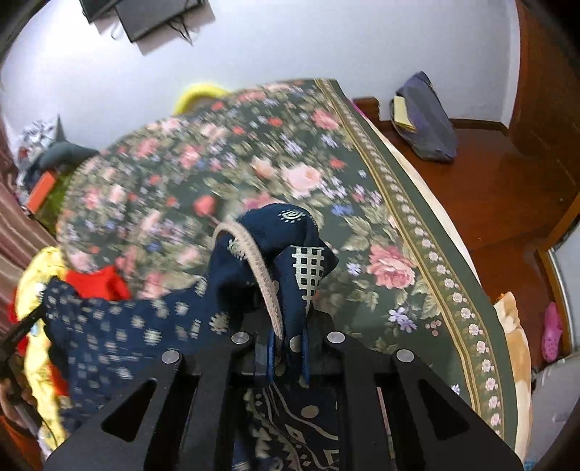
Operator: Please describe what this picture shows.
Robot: A dark patterned cloth is held up by a black gripper above a bed with a floral cover, in a room with white walls, a brown floor and various items around the bed.
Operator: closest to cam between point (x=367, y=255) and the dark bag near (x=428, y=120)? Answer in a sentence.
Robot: When point (x=367, y=255) and the dark bag near (x=428, y=120) are compared by distance to the camera, the closer is point (x=367, y=255).
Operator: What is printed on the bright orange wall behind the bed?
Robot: The wall behind the bed is not bright orange; it is a plain whitish colour.
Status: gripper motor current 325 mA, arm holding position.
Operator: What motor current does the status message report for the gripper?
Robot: The reported gripper motor current is 325 mA.
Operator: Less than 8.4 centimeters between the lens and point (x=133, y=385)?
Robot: Yes
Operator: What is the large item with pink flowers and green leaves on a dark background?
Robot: It is a floral bedspread.
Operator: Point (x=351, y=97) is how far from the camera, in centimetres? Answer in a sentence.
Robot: Point (x=351, y=97) is at a depth of 97.3 centimeters.
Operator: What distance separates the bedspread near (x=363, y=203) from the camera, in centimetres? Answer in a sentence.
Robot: From the lens, the bedspread near (x=363, y=203) is about 25.6 centimeters away.
